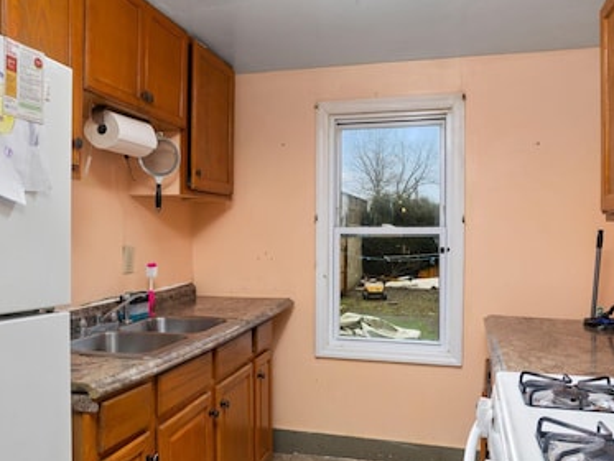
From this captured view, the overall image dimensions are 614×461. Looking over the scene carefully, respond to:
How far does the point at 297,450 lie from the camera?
3.10m

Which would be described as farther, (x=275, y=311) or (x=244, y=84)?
(x=244, y=84)

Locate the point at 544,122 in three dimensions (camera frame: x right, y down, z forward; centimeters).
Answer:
(121, -55, 296)

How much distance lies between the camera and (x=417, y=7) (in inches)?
95.0

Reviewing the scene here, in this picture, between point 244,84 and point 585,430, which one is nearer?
point 585,430

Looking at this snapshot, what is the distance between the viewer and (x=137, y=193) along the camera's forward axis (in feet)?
8.38

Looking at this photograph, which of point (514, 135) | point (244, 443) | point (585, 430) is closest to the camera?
point (585, 430)

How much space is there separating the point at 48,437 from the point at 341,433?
2387 mm

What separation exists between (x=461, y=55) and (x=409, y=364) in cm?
169

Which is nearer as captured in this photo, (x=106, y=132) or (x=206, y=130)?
(x=106, y=132)

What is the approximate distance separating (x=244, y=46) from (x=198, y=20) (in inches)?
15.4

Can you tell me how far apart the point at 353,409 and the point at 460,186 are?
1.38m

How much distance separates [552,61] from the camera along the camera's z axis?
2.97m

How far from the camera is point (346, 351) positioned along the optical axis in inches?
123

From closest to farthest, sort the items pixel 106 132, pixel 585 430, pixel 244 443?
pixel 585 430 < pixel 106 132 < pixel 244 443

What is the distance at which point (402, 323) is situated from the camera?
3.16 metres

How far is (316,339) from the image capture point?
3.12 meters

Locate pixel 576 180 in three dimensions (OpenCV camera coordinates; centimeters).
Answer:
(136, -24, 292)

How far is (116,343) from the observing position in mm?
2104

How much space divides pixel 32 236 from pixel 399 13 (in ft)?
6.63

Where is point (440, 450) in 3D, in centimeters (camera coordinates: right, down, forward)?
(73, 122, 297)

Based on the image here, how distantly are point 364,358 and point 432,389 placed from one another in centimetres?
40

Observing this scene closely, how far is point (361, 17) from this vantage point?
8.19ft
